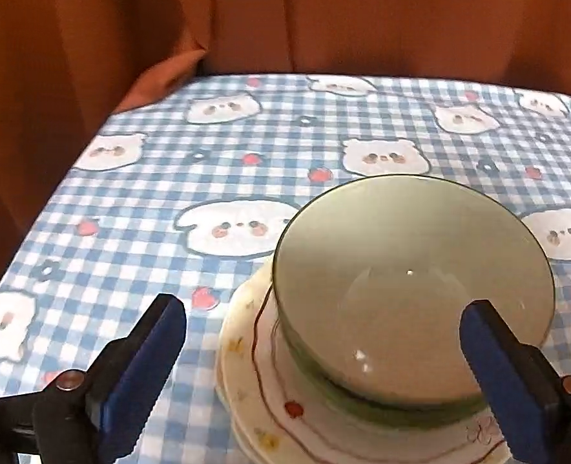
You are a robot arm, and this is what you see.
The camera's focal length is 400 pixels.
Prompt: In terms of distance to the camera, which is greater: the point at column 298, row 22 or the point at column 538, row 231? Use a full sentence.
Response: Between the point at column 538, row 231 and the point at column 298, row 22, the one that lies farther from the camera is the point at column 298, row 22.

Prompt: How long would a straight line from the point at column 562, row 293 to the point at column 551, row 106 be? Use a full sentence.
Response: From the point at column 562, row 293 to the point at column 551, row 106 it is 405 millimetres.

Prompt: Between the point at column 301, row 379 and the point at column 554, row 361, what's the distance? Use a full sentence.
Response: The straight-line distance between the point at column 301, row 379 and the point at column 554, row 361 is 205 millimetres.

